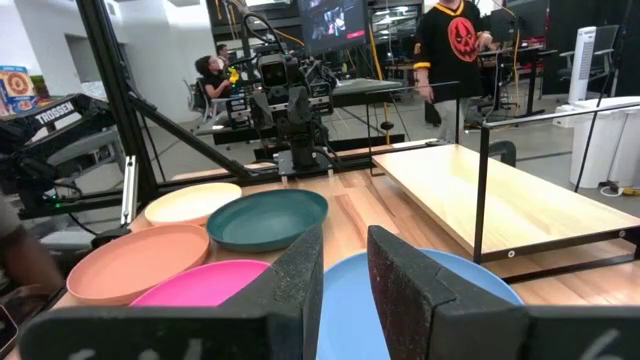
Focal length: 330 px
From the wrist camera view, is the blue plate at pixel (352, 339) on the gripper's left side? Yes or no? no
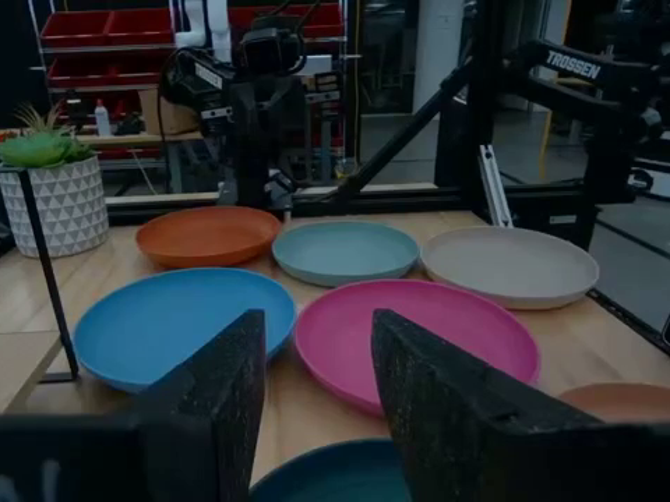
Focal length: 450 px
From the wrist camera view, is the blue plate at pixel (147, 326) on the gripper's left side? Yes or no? yes
